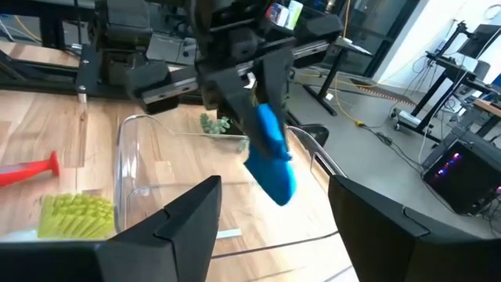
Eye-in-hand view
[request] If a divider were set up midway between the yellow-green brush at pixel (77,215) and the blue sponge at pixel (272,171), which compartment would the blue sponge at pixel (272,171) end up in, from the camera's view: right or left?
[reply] Right.
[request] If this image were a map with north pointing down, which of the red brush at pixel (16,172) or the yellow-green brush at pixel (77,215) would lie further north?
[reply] The yellow-green brush.
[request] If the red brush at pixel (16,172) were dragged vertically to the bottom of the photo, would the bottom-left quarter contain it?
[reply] Yes.
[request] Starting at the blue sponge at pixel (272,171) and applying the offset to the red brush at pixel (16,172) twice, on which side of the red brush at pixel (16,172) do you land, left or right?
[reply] Left.
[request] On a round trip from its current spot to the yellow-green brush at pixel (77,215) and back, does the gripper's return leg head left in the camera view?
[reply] No.
